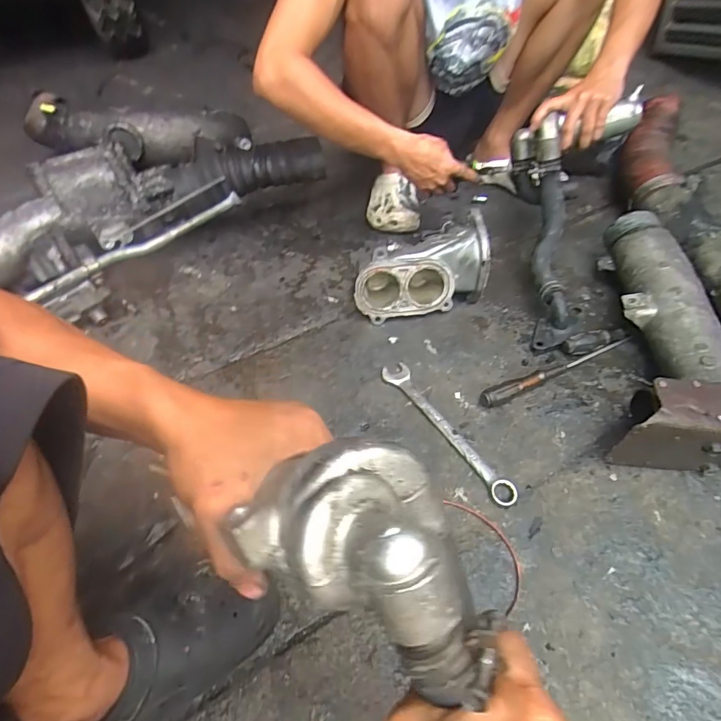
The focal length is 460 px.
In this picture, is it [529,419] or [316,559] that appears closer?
[316,559]

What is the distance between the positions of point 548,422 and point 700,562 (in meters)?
0.224

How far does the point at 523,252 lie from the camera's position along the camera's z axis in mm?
880

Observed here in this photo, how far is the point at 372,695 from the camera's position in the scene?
0.454 meters

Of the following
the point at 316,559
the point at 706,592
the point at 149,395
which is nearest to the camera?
the point at 316,559

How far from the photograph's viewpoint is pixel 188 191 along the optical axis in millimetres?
859

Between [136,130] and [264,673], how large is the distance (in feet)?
3.099

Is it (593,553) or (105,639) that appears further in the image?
(593,553)

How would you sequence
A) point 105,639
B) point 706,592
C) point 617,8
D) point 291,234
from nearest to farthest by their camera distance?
1. point 105,639
2. point 706,592
3. point 617,8
4. point 291,234

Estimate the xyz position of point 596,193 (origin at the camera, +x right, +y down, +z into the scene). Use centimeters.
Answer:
(51.8, -36.6, 101.2)

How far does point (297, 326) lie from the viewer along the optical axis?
80.4cm

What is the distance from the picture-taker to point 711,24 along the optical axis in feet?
4.069

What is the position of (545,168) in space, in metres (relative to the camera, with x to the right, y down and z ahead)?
(0.297, -0.307, 0.740)

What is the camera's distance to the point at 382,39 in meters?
0.701

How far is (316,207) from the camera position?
1060 mm

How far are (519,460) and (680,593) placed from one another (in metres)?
0.212

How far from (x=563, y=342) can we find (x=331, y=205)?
601mm

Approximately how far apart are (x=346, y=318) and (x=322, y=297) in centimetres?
6.8

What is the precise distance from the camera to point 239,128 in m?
1.083

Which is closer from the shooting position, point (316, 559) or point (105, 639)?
point (316, 559)

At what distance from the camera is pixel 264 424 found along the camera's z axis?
10.31 inches

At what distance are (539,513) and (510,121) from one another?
2.741ft

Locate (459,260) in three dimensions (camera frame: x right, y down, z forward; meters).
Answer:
(0.160, -0.161, 0.745)
